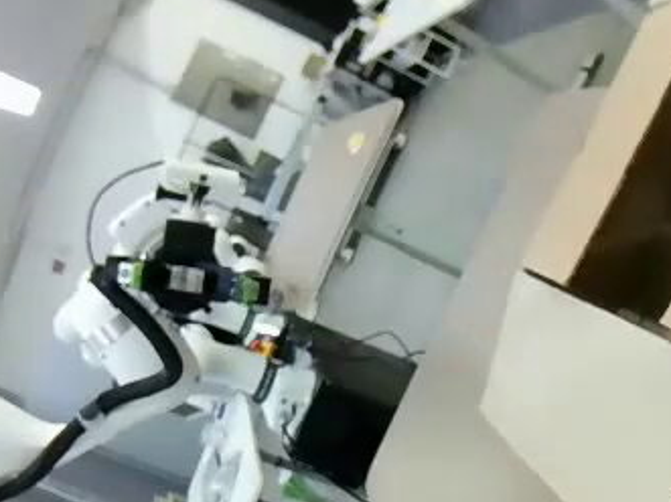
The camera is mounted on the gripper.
Am I right that the point at (51, 108) is closer to the camera than the point at (246, 104), or not?
Yep.
Am I right that the point at (284, 420) is closer to the camera than the point at (594, 413), or not?
Nope.
Am I right that the point at (461, 148) is closer to the camera than the point at (597, 205), or not?
Nope.
Depth estimate for the point at (301, 405), please. (in m)
1.86 m.
